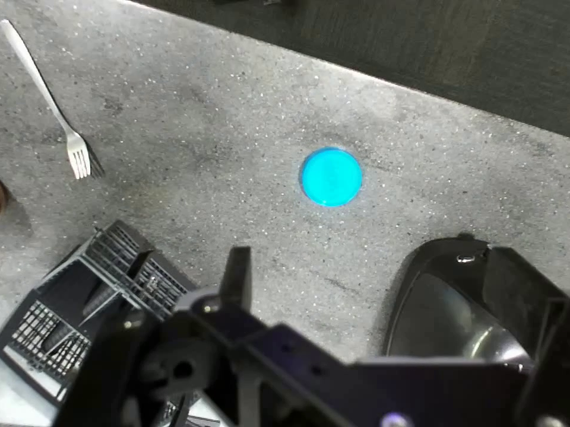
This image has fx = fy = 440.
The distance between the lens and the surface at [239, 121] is 51.9 cm.
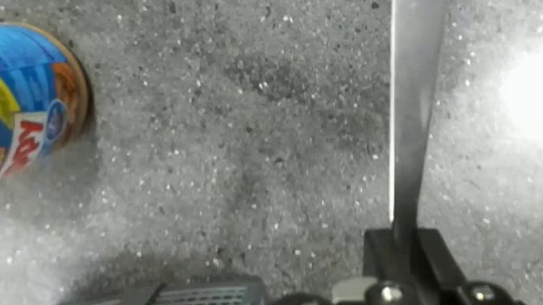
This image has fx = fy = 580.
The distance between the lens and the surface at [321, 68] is 32.0 cm.
